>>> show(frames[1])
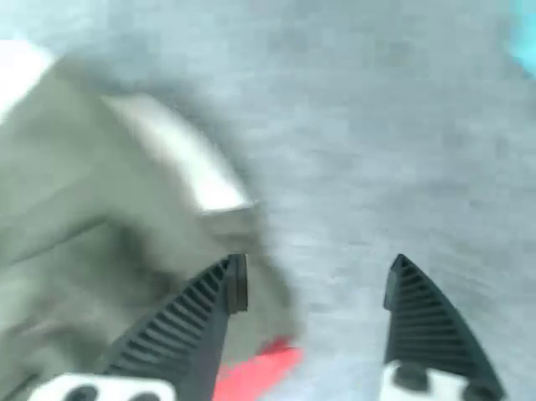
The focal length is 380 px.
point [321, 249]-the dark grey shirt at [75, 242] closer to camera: the dark grey shirt at [75, 242]
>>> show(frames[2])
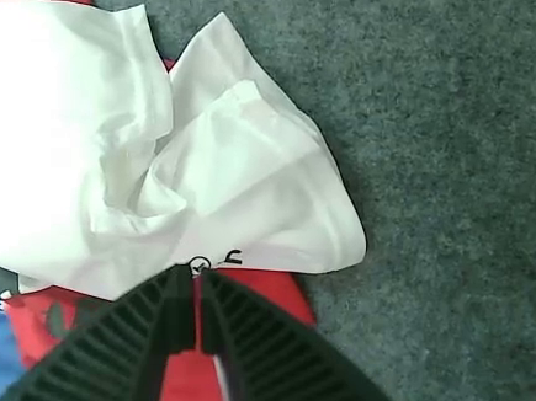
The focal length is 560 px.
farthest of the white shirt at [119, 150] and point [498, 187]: point [498, 187]
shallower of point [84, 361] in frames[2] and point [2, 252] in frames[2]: point [84, 361] in frames[2]
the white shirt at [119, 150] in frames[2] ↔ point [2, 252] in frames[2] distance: 7.6 cm
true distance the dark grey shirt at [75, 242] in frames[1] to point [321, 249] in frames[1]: 13.5 cm
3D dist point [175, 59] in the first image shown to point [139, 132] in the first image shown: 4.8 cm
